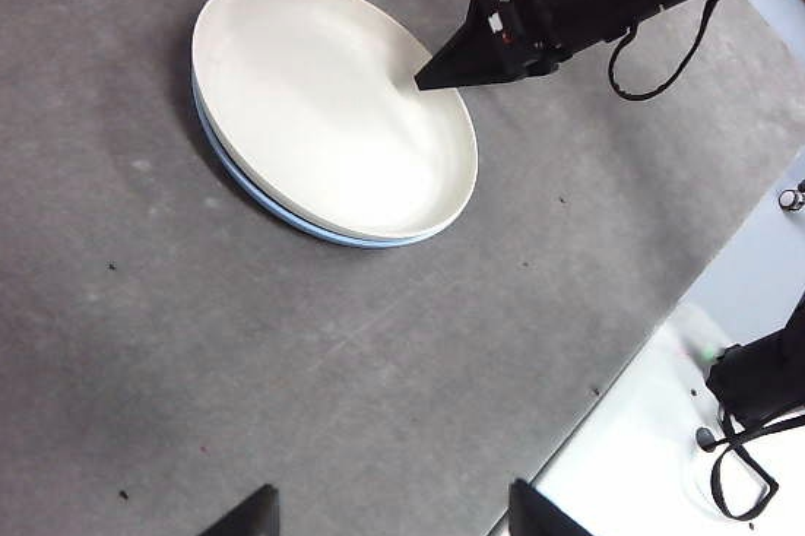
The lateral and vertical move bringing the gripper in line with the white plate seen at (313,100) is 59mm to the left and 67mm up.
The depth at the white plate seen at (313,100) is 459mm.
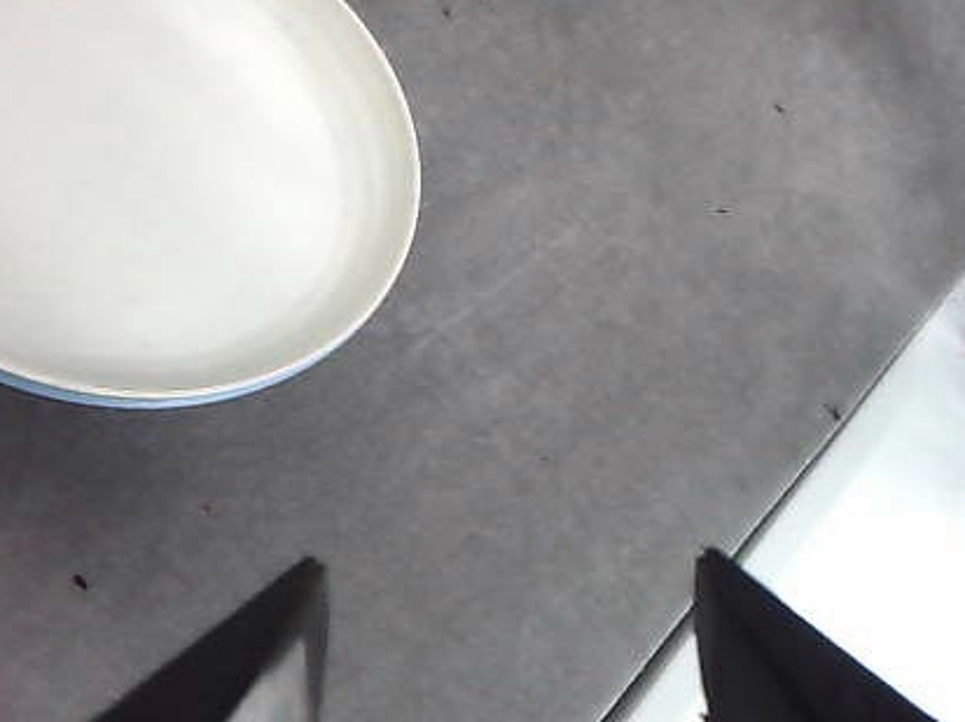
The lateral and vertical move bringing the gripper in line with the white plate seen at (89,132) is 146mm to the left and 8mm up.
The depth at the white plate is 362mm.
